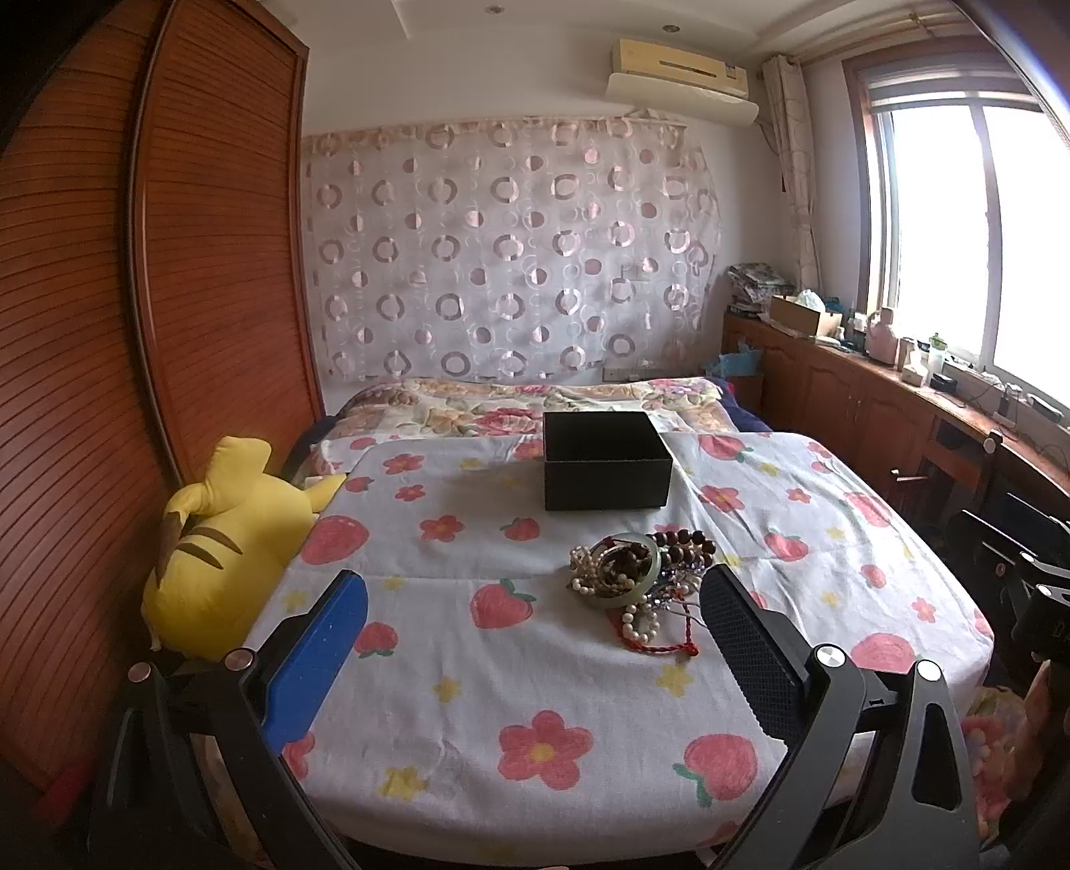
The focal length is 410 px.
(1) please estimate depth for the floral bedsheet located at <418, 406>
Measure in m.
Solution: 1.341
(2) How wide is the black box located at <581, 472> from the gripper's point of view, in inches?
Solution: 4.9
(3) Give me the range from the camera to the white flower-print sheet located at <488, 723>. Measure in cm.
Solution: 21.5
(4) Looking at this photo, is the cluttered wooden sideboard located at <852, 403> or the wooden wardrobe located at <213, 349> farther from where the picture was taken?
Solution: cluttered wooden sideboard
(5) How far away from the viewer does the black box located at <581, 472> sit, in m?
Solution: 0.398
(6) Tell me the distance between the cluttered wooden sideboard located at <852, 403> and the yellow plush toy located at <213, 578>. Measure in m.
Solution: 1.972
